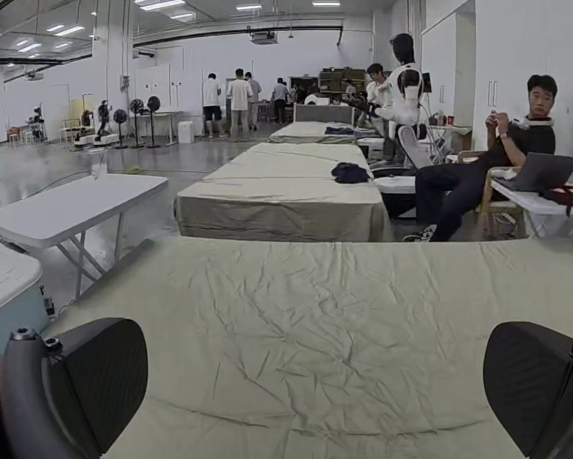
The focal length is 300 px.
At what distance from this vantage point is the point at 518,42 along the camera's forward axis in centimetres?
164.6

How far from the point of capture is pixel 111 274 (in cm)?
87.9

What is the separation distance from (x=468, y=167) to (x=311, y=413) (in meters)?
1.71

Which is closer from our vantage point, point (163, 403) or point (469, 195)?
point (163, 403)

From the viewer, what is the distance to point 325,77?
640.0 centimetres

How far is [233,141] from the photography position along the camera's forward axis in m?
6.19

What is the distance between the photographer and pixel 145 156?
5.25 meters

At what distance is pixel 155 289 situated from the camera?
2.730 feet

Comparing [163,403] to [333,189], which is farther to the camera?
[333,189]

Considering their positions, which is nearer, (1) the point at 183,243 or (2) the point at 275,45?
(1) the point at 183,243

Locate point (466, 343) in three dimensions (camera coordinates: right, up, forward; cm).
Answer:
(40.8, -28.6, 59.7)

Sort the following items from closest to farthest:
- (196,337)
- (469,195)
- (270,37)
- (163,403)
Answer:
1. (163,403)
2. (196,337)
3. (469,195)
4. (270,37)

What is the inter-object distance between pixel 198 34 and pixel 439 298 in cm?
784.7

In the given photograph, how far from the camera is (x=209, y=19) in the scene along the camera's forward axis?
20.626ft

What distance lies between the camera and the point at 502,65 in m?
2.00

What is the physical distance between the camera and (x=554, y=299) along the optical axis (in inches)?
25.34

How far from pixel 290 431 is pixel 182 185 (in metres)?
3.40

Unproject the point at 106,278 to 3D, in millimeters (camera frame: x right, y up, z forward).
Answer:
(-573, -177, 857)

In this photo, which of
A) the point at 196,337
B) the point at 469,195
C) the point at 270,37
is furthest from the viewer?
the point at 270,37

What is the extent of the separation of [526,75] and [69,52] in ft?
32.84

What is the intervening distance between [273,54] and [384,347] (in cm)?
732.7

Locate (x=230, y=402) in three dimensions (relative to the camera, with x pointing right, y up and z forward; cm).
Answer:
(-11.2, -33.4, 52.1)

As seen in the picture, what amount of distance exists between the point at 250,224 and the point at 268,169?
68.4 centimetres
